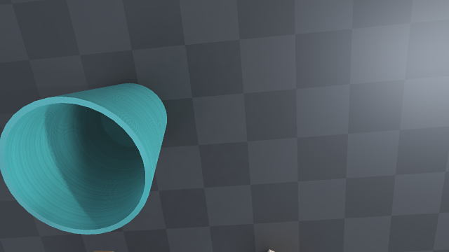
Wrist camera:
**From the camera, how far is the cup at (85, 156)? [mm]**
212 mm

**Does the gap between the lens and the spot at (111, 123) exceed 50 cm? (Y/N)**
N

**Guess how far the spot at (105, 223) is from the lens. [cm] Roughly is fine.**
17 cm

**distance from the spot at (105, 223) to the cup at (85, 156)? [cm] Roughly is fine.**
6 cm

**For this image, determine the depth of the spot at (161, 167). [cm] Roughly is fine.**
26 cm

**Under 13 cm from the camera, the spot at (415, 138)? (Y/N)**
N

